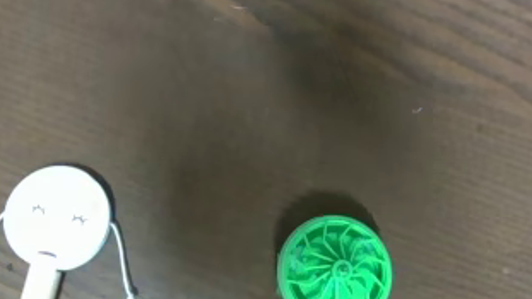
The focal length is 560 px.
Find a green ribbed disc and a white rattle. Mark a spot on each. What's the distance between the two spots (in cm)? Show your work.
Green ribbed disc: at (334, 257), depth ≈ 24.8 cm
White rattle: at (60, 222), depth ≈ 26.4 cm
Difference in the image plane ≈ 12.8 cm
Depth difference = 26.4 − 24.8 = 1.6 cm
Total distance = √(difference in the image plane² + depth difference²) = √(12.8² + 1.6²) = 12.9 cm
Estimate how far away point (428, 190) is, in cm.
28.3
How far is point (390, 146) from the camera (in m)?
0.29
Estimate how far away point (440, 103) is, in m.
0.29
